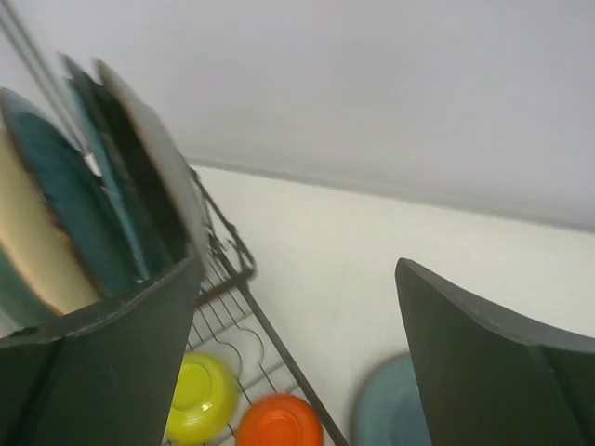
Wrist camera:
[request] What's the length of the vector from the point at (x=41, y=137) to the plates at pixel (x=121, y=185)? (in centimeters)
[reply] 5.8 centimeters
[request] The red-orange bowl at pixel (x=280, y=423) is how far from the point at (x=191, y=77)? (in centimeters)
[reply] 56.6 centimeters
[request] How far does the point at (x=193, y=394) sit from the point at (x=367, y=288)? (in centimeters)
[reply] 31.3 centimeters
